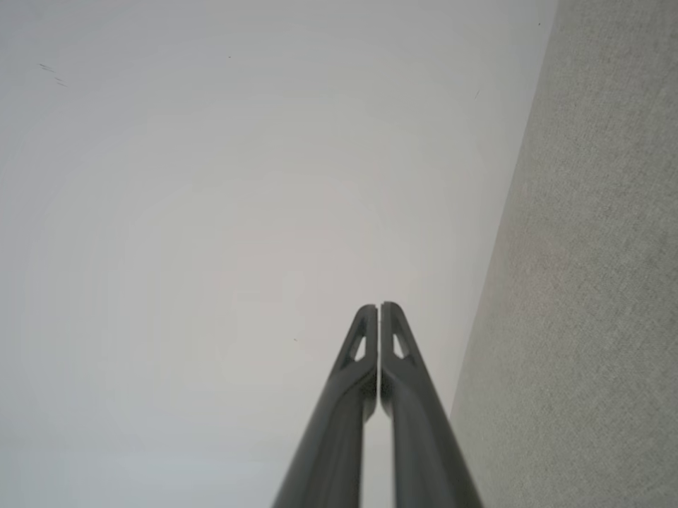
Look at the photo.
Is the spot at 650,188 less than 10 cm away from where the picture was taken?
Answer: no
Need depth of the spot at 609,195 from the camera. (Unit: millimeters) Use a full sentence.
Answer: From where the picture was taken, the spot at 609,195 is about 189 mm away.
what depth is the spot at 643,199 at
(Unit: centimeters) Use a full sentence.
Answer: From the viewpoint of this photo, the spot at 643,199 is 16.1 cm away.
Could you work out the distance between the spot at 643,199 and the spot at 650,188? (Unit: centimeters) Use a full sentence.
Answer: The straight-line distance between the spot at 643,199 and the spot at 650,188 is 0.6 cm.
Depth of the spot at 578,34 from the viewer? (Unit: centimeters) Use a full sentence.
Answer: The spot at 578,34 lies at roughly 23.4 cm from the camera.
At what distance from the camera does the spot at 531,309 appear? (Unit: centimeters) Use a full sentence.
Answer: The spot at 531,309 sits 28.3 cm from the camera.
